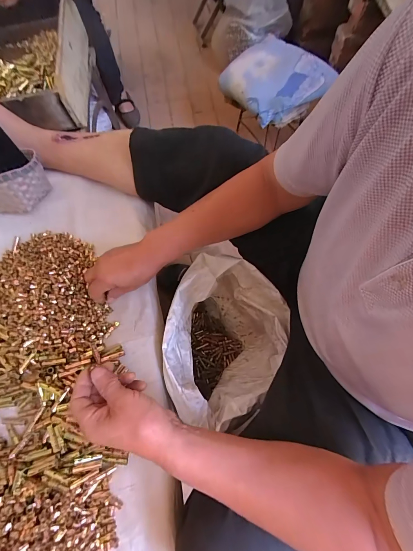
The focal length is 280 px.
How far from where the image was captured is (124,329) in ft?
1.604

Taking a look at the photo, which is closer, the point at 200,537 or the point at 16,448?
the point at 200,537

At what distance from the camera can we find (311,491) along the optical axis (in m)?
0.286

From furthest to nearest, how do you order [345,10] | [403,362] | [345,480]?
[345,10] → [345,480] → [403,362]

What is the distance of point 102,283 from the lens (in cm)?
44.3

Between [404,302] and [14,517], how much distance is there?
0.532 meters

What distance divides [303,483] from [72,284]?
44.7 centimetres

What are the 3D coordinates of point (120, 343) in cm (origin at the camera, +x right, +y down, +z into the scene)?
(-14.8, 11.8, 47.6)

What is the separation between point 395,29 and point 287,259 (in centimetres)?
36.0

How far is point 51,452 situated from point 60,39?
41.76 inches

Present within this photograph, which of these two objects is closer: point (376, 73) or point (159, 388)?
point (376, 73)

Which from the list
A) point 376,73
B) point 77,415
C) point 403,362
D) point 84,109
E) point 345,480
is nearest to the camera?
point 376,73

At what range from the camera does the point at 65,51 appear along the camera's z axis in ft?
2.713

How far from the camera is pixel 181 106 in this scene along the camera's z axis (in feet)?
4.769

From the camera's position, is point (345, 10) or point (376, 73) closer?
point (376, 73)

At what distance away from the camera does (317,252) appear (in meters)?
0.378

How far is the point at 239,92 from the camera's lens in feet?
3.506

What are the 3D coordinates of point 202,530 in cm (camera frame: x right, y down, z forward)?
(-0.5, 30.2, 32.6)

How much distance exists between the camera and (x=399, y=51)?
21.4 cm

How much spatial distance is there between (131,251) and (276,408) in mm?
324

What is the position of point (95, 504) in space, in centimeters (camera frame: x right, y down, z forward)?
(-15.8, 32.7, 39.3)

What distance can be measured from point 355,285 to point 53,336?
1.491 ft

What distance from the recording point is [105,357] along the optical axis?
461 mm
